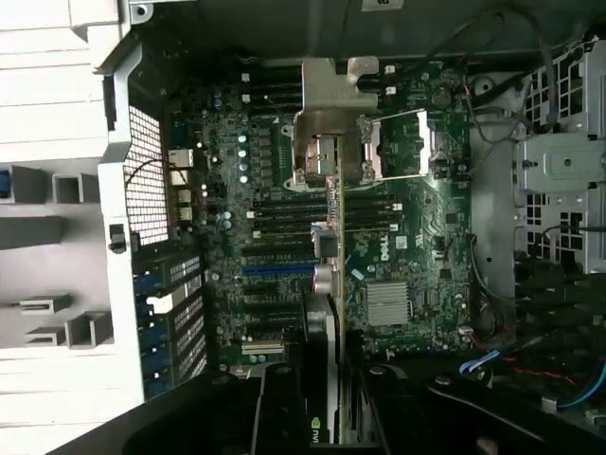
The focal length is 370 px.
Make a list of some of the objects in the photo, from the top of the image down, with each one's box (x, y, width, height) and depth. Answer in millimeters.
black cable: [507, 5, 52, 129], 294 mm
black cable: [400, 9, 105, 68], 340 mm
green computer motherboard: [170, 64, 300, 304], 395 mm
black cable: [472, 72, 58, 36], 394 mm
black cable: [473, 106, 61, 28], 388 mm
silver metal bracket: [358, 117, 25, 67], 377 mm
silver metal bracket: [516, 133, 90, 60], 306 mm
silver metal heatsink: [366, 282, 44, 44], 392 mm
black cable: [479, 302, 25, 40], 393 mm
black cable: [506, 330, 53, 25], 296 mm
blue cable: [459, 350, 42, 24], 306 mm

